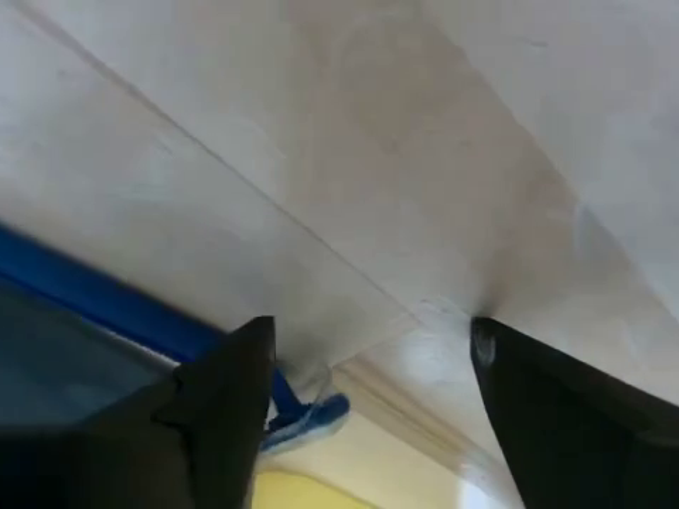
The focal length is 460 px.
What's the as-the-crow-flies distance from the handle at pixel [184, 335] to point [283, 407]?
Options: 0.3 cm | 1.6 cm | 3.4 cm | 0.7 cm
=> 3.4 cm
How far is the handle at pixel [184, 335] from me, looking through this camera?
Options: 11.7 cm | 19.4 cm
=> 11.7 cm
distance from camera to point [354, 28]?
Options: 11.7 cm | 20.2 cm | 6.8 cm
=> 6.8 cm
Going by depth from the camera, is point [659, 276] the nearer one relative to point [393, 369]?
Options: No | Yes
=> Yes
Point [447, 340] is how far from the camera?
Options: 11.2 cm | 21.2 cm | 39.9 cm
=> 11.2 cm
